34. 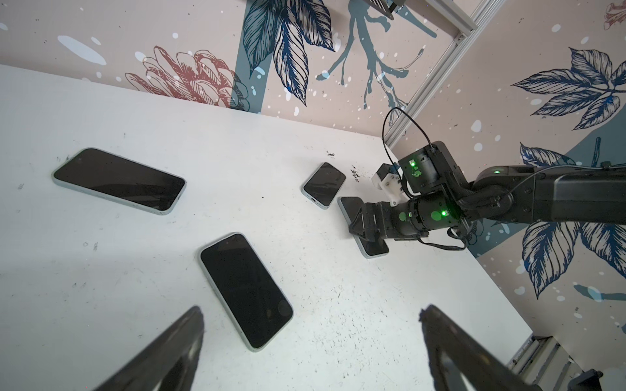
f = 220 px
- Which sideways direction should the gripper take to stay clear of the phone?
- Right
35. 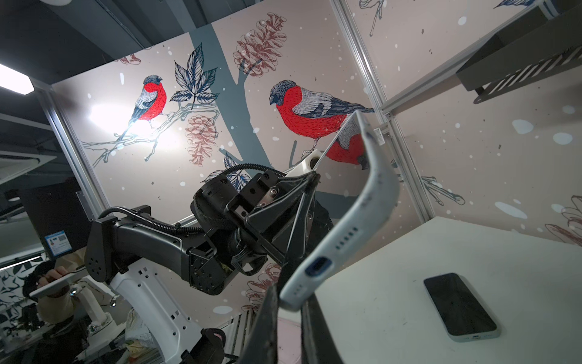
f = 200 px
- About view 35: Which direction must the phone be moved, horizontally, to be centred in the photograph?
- Left
